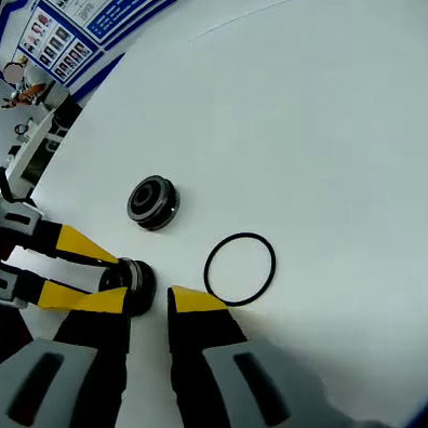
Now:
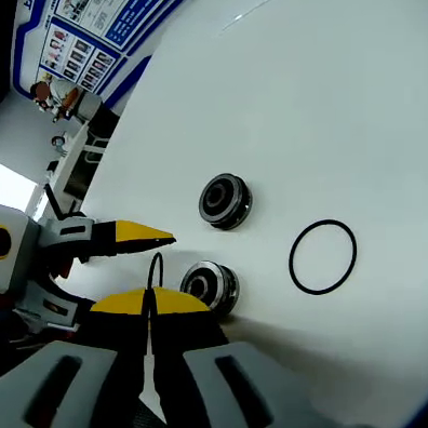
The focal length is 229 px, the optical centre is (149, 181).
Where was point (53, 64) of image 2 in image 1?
[31, 47]
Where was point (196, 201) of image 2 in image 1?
[126, 199]
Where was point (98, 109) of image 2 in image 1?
[65, 100]
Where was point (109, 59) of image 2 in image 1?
[86, 51]
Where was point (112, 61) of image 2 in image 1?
[89, 53]
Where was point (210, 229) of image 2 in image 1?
[133, 227]
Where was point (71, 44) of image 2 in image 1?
[53, 31]
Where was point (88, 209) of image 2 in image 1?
[37, 198]
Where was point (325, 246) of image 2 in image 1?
[243, 259]
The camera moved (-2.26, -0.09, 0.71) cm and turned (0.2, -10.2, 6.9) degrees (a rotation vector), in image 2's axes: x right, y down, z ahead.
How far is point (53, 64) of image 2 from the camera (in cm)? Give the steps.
Same point in image 1: (31, 47)
Lens distortion: too large to triangulate
Depth ≈ 285.9 cm
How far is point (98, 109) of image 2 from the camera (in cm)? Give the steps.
Same point in image 1: (65, 100)
Lens distortion: too large to triangulate
Depth ≈ 213.7 cm
